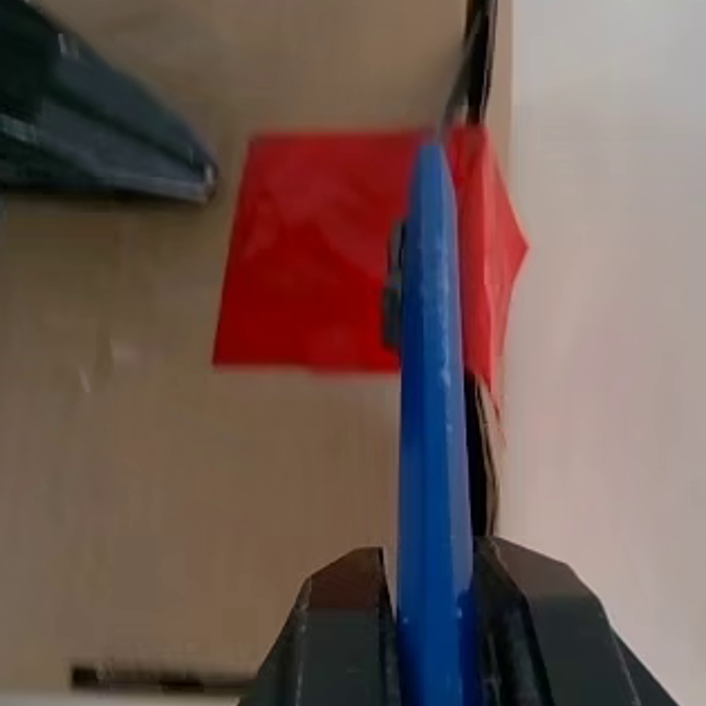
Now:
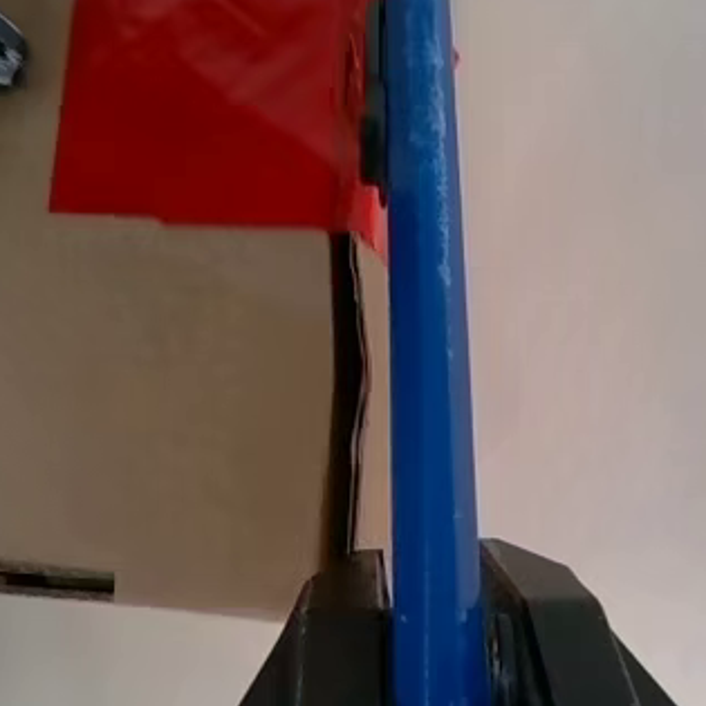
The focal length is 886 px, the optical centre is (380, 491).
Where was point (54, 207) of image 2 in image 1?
[217, 359]
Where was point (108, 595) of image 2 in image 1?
hidden
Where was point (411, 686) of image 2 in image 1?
on the gripper
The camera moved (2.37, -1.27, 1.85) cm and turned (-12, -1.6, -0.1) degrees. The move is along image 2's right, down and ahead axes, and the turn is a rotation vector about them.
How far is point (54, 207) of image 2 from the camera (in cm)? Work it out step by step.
Match in image 1: (217, 359)
Lens distortion: small
Without the rotation = (217, 359) rotated by (12, 1.6, 0.1) degrees = (235, 161)
Shift in x = 235 - 54 = 181 px
Pixels from centre = 235 - 380 = -145 px
Depth = (focal length · move right - pixels from centre · move ahead) / shift = (886 · 2.37 - (-145) · 1.85) / 181 = (2099.82 - (-268.25)) / 181 = 2368.07 / 181 = 13.1 cm
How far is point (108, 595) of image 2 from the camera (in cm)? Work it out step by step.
Match in image 1: hidden, so can't triangulate
Depth ≈ 13.0 cm
